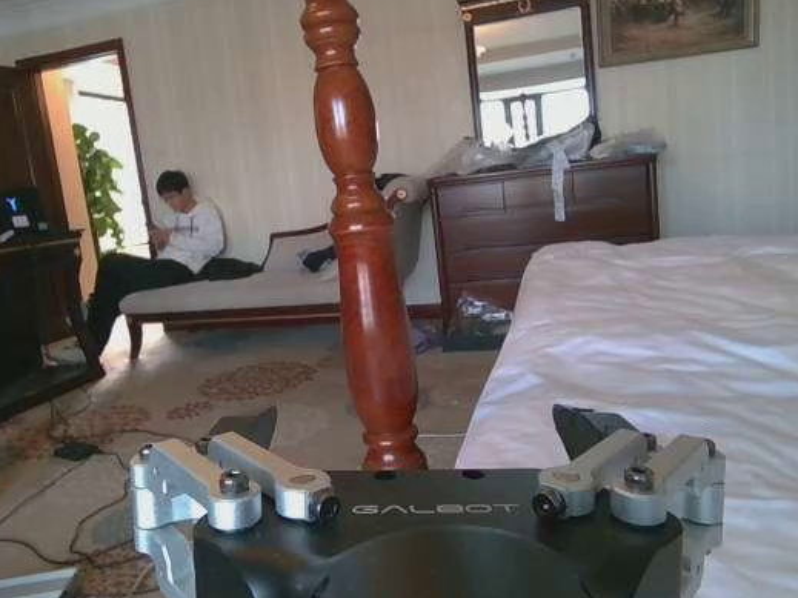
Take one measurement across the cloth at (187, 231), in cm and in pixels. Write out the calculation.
Real size ≈ 44.0 cm
Edges: (165, 222), (224, 246)
Size in pixels = √((224 - 165)² + (246 - 222)²) = 64 px
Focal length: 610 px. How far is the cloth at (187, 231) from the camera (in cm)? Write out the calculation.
Depth = focal length × real size / size in pixels = 610 × 44.0 / 64 = 419.4 cm
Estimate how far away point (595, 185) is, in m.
3.12
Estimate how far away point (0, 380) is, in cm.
301.2
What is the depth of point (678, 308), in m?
0.96
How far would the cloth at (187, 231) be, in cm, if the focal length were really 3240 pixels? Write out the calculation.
Depth = focal length × real size / size in pixels = 3240 × 44.0 / 64 = 2227.5 cm
